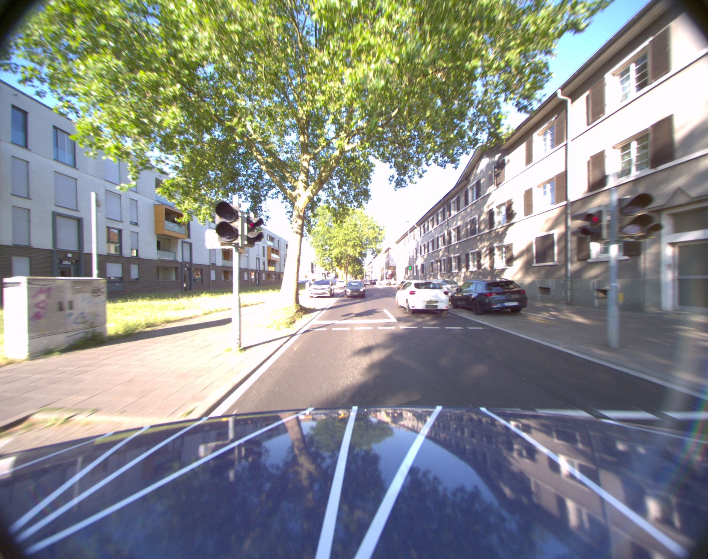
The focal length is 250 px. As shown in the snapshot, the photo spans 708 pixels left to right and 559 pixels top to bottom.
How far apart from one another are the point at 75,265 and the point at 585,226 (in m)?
28.6

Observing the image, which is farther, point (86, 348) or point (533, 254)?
point (533, 254)

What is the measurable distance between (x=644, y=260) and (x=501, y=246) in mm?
8401

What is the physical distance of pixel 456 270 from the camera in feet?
81.5

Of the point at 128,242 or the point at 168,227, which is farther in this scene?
the point at 168,227

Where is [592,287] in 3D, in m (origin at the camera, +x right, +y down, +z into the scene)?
(9.77, 0.19, 10.24)

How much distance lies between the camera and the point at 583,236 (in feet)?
17.0

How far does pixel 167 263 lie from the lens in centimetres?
2609

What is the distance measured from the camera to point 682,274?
7.92 m

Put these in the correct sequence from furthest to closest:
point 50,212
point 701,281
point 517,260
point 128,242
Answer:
point 128,242, point 50,212, point 517,260, point 701,281

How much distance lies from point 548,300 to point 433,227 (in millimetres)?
19924

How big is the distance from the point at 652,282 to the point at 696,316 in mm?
1360

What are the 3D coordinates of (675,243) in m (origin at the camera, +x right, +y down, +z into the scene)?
(10.04, -1.21, 7.79)

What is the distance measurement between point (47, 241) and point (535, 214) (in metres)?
29.6

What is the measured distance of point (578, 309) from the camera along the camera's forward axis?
10.8 m

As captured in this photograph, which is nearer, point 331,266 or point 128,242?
point 128,242

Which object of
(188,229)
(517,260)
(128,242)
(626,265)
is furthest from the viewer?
(188,229)

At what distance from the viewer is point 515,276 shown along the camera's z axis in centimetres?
1542

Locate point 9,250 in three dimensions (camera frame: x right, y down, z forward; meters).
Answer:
(-19.81, -1.82, 14.25)

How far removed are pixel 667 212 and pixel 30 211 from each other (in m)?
30.7

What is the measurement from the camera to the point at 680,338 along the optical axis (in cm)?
598

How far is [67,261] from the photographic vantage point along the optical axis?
17.1m

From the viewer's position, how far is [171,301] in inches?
709
